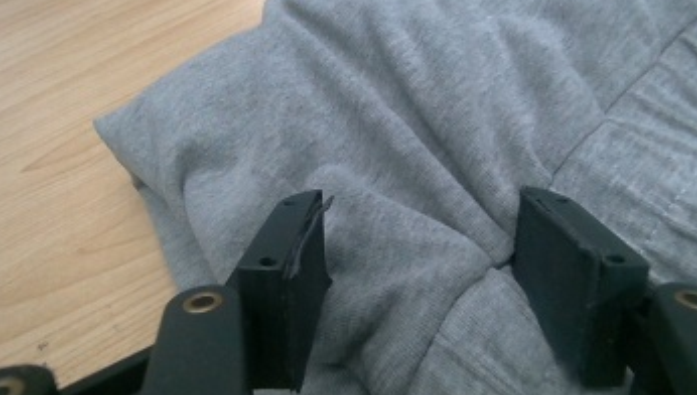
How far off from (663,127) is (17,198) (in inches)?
8.74

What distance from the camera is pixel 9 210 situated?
0.564 feet

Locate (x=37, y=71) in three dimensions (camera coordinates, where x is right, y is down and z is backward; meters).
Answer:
(-0.152, -0.062, -0.223)

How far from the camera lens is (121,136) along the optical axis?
0.508 feet

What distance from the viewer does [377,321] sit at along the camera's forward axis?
89mm

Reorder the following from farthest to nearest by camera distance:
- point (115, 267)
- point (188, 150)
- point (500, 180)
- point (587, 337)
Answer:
1. point (115, 267)
2. point (188, 150)
3. point (500, 180)
4. point (587, 337)

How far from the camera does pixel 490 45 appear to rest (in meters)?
0.128

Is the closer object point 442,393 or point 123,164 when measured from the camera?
point 442,393

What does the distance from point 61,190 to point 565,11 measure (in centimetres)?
19.2

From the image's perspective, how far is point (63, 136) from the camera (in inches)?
7.55

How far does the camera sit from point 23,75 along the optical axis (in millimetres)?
223

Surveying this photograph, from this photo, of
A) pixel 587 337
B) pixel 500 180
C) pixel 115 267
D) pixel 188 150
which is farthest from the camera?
pixel 115 267

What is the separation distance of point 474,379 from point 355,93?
7.9 cm

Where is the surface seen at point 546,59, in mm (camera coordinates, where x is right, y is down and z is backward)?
(57, -40, -121)

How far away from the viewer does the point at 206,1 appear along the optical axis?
238 mm

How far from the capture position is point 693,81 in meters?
0.123

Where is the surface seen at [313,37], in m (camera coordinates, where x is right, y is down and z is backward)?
(-0.011, -0.052, -0.142)

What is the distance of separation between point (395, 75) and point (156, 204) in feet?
0.306

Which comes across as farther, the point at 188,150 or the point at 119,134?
the point at 119,134

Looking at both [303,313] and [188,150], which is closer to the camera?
[303,313]

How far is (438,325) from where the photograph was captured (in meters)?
0.085

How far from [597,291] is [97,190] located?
0.558 ft

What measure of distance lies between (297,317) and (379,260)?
2.5cm
